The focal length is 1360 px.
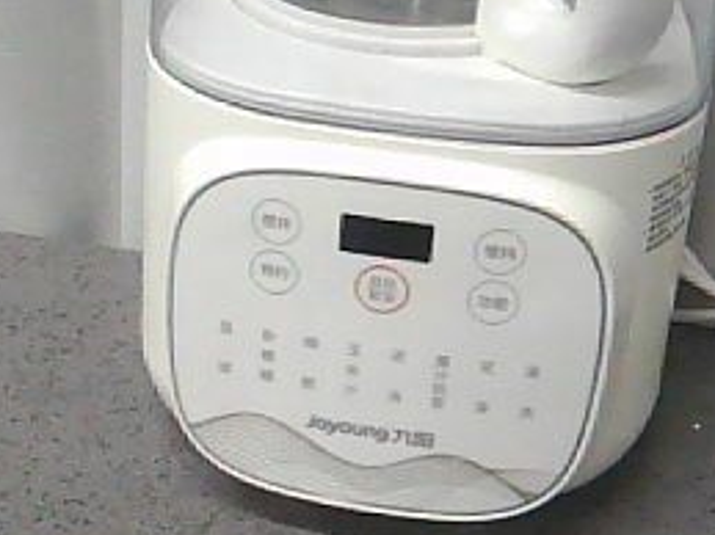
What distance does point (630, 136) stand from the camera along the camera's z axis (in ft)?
1.43

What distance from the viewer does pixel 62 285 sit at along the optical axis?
0.65 meters

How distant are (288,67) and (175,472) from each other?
17.8cm

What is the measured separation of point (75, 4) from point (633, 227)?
31.7 cm

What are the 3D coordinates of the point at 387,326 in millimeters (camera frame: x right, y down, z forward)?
(10, 20, 453)

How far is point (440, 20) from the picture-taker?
0.47m

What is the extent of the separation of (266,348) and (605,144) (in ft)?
0.43

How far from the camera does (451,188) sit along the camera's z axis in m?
0.43

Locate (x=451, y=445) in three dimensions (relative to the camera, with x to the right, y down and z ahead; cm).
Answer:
(3.2, 6.1, 47.2)

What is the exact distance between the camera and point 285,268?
1.477ft

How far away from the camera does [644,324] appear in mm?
476

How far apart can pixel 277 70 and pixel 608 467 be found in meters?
0.19

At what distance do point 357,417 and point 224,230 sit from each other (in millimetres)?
81

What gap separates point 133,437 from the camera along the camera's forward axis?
1.813 ft

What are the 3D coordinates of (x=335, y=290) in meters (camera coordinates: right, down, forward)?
(-0.007, 0.008, 0.450)

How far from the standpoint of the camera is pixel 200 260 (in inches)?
17.95

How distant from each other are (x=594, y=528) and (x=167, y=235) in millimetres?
199

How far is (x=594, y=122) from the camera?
428 mm
